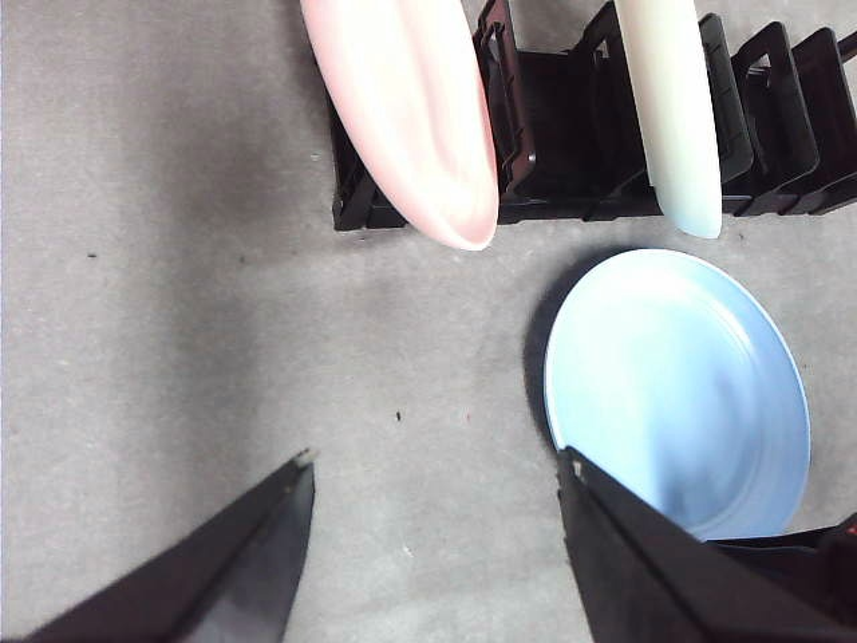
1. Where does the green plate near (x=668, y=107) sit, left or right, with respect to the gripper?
To center on the green plate near (x=668, y=107), the arm must translate right.
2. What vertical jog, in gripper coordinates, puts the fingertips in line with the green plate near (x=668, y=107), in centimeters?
In the end effector's frame, the vertical correction needed to align with the green plate near (x=668, y=107) is 6.5 cm up.
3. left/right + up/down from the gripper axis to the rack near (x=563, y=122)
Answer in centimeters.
Aligning the claw with the rack near (x=563, y=122) in the gripper frame takes 8.4 cm to the right and 5.3 cm up.
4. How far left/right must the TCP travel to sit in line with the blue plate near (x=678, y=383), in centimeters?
The left-right offset of the blue plate near (x=678, y=383) with respect to the end effector is 16.3 cm to the right.
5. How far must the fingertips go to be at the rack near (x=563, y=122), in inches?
The rack near (x=563, y=122) sits 13.6 in from the gripper's fingertips.
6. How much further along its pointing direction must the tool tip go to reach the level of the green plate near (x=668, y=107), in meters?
Measured along the approach axis, the fingertips are short of the green plate near (x=668, y=107) by 0.203 m.
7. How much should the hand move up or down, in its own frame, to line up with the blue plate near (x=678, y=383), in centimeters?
The up/down offset of the blue plate near (x=678, y=383) from the tool axis, in the end effector's frame, is 11.5 cm down.
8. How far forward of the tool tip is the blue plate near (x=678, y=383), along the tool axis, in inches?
The axial distance from the jaws to the blue plate near (x=678, y=383) is 10.7 in.
